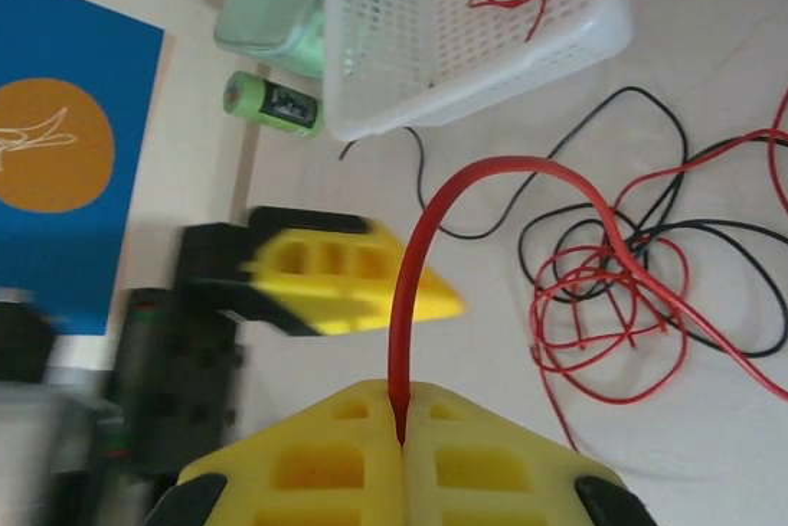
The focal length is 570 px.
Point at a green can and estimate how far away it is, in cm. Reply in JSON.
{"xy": [262, 101], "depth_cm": 61.5}
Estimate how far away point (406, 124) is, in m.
0.484
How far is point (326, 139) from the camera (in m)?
0.661
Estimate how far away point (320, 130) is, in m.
0.671
